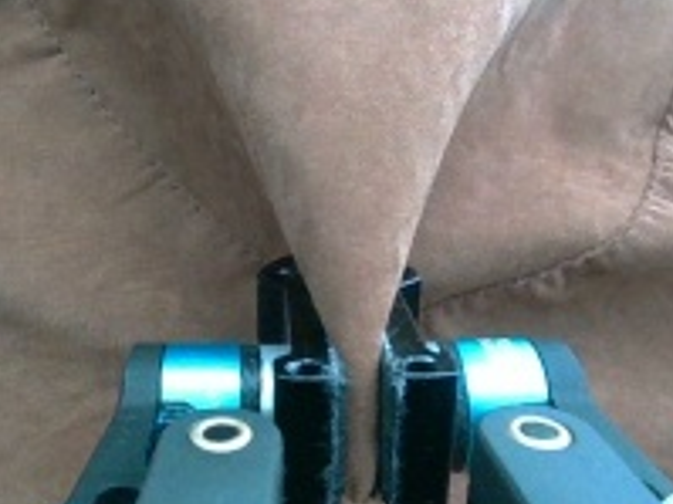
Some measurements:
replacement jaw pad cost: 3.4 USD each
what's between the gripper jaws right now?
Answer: The jaws are pinching a fold of brown, suede-like fabric.
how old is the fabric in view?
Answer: Can't tell its age from the photo.
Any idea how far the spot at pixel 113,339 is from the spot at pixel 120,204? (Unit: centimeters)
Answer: The vector from the spot at pixel 113,339 to the spot at pixel 120,204 has a length of 3 cm.
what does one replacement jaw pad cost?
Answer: One replacement jaw pad costs 3.4 USD.
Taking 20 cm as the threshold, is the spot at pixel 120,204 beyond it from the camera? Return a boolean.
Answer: false
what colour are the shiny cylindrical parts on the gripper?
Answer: They're a bright metallic blue, close to cyan.
